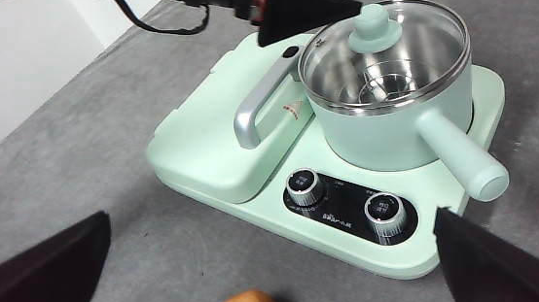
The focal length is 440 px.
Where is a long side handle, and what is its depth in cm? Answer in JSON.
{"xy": [286, 66], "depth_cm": 48.7}
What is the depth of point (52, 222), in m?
0.628
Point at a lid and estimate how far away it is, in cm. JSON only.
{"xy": [392, 56], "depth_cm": 41.8}
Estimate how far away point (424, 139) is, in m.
0.374
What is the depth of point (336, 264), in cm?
43.6
